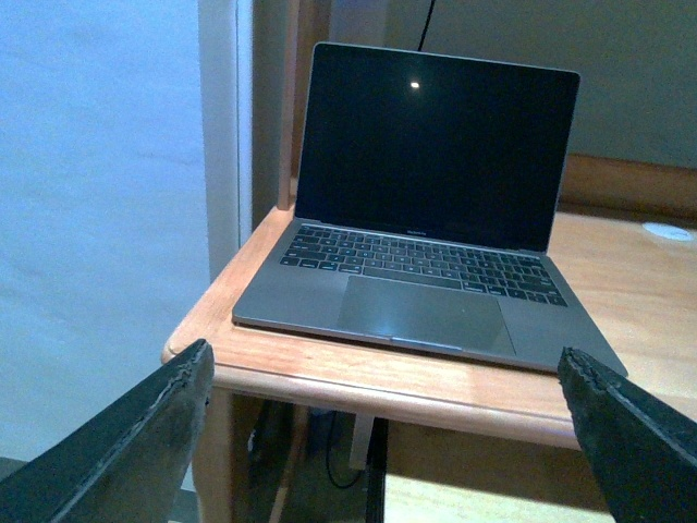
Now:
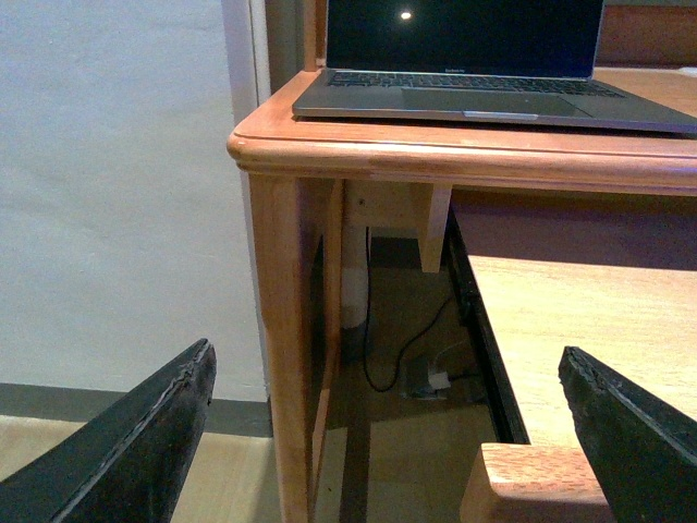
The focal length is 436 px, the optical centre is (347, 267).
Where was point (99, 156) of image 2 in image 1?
[78, 258]
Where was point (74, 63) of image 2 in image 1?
[63, 179]
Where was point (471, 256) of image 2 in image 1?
[389, 477]
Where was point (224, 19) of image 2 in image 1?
[206, 156]
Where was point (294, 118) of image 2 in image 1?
[233, 321]
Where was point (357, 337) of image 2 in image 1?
[324, 426]
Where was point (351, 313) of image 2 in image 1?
hidden
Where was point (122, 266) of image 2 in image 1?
[90, 355]
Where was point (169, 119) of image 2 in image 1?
[147, 235]
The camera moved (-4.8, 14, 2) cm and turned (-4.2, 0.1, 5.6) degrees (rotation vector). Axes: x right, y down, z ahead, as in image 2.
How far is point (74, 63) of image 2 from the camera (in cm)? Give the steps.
Same point in image 1: (63, 179)
Lens distortion: small
Without the rotation = (63, 179) rotated by (4.2, -0.1, -5.6) degrees = (49, 174)
Disparity in y = 174 - 63 = 111 px
Pixels from centre = 174 - 267 = -93 px
Depth = (focal length × move down - pixels from centre × move ahead) / disparity = (436 × 14 - (-93) × 2) / 111 = (6104 - (-186)) / 111 = 6290 / 111 = 56.7 cm
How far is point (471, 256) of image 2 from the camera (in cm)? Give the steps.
Same point in image 1: (389, 477)
Lens distortion: small
Without the rotation = (389, 477) rotated by (4.2, -0.1, -5.6) degrees = (405, 434)
Disparity in y = 434 - 256 = 178 px
Pixels from centre = 434 - 267 = 167 px
Depth = (focal length × move down - pixels from centre × move ahead) / disparity = (436 × 14 - 167 × 2) / 178 = (6104 - 334) / 178 = 5770 / 178 = 32.4 cm
